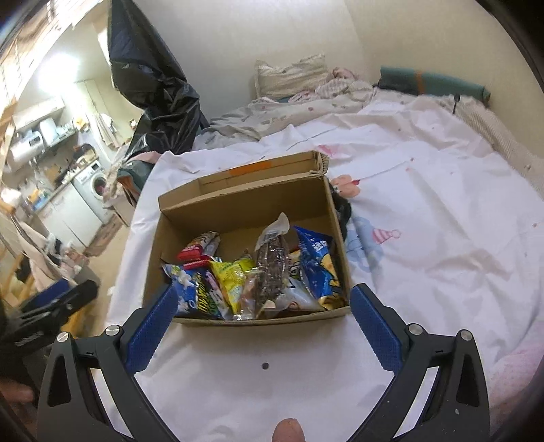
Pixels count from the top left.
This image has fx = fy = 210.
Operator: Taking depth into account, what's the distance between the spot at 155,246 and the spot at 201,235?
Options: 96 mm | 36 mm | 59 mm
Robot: 96 mm
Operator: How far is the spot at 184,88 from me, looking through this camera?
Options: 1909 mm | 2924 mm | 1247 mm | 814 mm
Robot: 814 mm
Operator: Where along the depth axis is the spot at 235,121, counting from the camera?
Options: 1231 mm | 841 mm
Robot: 1231 mm
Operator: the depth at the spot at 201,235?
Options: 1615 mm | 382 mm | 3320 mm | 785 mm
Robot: 382 mm
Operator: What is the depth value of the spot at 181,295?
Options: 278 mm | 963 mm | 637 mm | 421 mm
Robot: 278 mm
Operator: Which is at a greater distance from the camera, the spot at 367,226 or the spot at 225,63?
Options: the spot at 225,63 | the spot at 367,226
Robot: the spot at 225,63
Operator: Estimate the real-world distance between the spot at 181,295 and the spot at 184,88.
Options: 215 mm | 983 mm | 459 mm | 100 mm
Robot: 983 mm
